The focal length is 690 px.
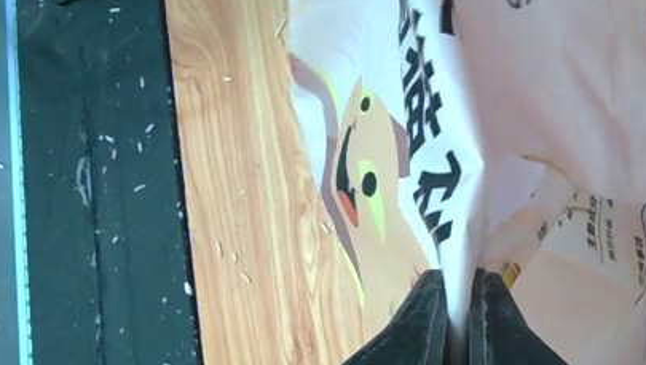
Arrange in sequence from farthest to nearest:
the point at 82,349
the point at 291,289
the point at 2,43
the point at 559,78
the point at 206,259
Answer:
1. the point at 2,43
2. the point at 82,349
3. the point at 206,259
4. the point at 291,289
5. the point at 559,78

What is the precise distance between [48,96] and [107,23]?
0.200ft

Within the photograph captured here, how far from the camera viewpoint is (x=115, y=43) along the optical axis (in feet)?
1.512

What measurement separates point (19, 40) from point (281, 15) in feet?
0.679

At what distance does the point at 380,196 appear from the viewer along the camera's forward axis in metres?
0.189

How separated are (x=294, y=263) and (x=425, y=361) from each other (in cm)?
27.1

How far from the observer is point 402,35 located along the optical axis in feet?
0.497

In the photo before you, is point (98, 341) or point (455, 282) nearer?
point (455, 282)

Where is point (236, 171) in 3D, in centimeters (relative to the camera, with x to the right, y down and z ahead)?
(-4.5, -0.6, 39.2)

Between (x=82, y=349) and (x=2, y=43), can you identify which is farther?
(x=2, y=43)

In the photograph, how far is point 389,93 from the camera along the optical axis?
0.173 m

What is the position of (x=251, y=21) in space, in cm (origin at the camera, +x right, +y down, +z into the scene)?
(-3.9, -9.2, 40.9)

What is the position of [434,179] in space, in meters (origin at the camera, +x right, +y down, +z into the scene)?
(0.022, -0.001, 0.133)

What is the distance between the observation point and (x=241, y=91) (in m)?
0.402

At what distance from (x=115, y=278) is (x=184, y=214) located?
0.185 ft

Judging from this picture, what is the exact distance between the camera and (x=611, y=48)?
6.46 inches

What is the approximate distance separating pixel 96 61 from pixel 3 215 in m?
0.115

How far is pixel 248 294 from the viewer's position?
37.3 cm

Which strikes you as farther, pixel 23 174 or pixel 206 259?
pixel 23 174

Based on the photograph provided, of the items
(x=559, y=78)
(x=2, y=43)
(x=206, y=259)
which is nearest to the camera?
(x=559, y=78)

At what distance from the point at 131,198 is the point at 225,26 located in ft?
0.375

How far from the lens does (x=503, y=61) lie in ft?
0.501

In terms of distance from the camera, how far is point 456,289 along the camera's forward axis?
118 mm
